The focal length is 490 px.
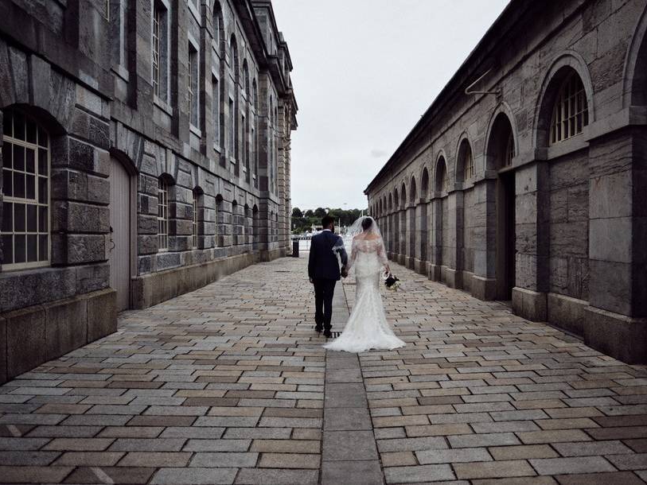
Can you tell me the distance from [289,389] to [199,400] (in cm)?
86

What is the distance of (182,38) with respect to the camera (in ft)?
43.3

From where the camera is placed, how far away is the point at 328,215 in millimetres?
8290

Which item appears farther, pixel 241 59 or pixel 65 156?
pixel 241 59

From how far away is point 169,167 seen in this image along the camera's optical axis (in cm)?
1212

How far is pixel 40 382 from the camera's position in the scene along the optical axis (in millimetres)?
5249

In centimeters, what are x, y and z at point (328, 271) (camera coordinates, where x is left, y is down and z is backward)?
(-8, 45, -763)

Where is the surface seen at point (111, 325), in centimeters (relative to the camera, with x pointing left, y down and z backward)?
(331, 130, -778)

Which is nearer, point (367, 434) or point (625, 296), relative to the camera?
point (367, 434)

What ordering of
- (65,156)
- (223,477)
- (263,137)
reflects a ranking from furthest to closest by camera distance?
(263,137), (65,156), (223,477)

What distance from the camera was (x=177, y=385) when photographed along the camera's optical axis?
506 cm

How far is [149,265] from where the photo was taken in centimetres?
1075

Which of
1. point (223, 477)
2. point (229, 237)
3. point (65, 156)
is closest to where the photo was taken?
point (223, 477)

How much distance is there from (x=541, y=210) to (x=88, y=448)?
7.65 meters

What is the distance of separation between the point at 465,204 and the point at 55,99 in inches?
412

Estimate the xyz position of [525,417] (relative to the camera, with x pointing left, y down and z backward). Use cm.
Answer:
(-170, 147, -409)

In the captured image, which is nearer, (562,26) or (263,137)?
(562,26)

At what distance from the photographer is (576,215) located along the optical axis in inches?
297

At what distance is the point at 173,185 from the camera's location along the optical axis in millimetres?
12572

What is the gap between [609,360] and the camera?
5.83 metres

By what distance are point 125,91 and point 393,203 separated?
65.5ft

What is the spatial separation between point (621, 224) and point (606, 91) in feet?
5.86

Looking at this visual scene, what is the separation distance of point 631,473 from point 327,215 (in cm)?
588
